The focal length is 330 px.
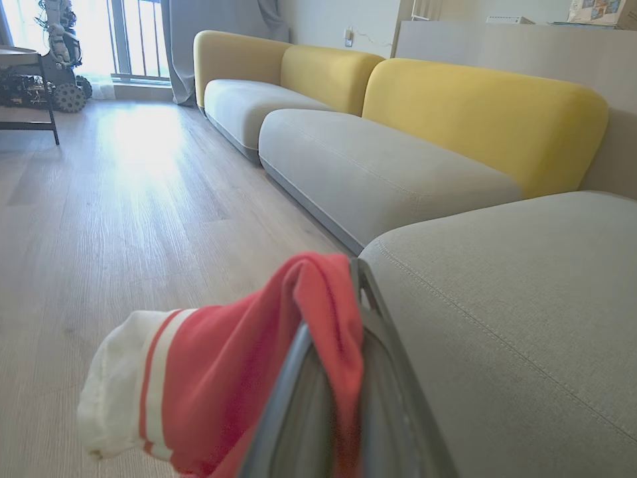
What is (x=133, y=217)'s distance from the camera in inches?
48.70

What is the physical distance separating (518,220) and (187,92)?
10.472ft

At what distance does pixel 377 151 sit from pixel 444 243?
23.77 inches

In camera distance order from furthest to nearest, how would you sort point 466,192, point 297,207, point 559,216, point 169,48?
point 169,48 → point 297,207 → point 466,192 → point 559,216

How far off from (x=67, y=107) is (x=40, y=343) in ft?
7.802

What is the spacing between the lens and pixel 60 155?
1.702m

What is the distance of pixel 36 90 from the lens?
7.836 ft

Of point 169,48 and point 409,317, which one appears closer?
point 409,317

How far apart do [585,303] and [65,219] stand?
1460mm

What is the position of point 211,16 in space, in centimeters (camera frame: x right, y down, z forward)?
(-95.3, -197.3, 290.6)

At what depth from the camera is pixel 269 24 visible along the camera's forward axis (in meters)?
3.066

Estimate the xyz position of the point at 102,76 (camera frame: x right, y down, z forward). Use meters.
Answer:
(-1.878, -1.415, 2.942)

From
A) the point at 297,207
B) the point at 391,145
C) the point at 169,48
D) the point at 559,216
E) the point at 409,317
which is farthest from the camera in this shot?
the point at 169,48

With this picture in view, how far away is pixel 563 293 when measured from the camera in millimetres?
429

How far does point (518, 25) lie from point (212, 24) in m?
2.647

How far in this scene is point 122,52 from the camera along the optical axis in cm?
303.7

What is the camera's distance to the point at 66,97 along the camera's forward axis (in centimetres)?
239.8

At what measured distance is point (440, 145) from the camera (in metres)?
1.354

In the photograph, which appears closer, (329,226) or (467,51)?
(329,226)

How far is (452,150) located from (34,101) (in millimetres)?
2862

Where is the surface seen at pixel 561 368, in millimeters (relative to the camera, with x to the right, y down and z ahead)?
(278, 151, 345)

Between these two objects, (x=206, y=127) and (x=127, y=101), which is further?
(x=127, y=101)

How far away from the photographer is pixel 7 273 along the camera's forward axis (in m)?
0.915
